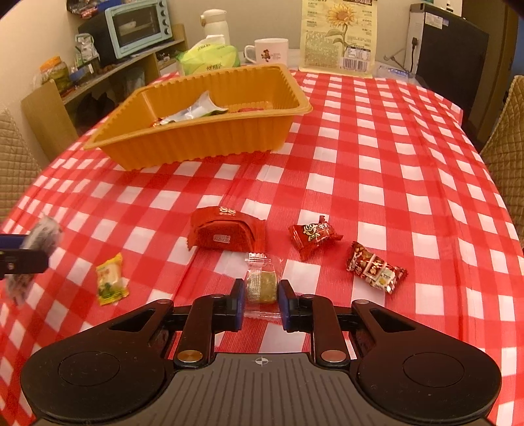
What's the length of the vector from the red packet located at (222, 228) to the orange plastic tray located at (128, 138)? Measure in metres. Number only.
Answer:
0.159
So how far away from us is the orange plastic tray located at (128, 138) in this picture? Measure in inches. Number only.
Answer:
9.1
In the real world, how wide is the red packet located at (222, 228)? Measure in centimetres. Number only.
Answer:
3.3
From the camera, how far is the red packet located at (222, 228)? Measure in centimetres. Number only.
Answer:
19.0
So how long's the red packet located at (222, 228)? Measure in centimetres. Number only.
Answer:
6.0
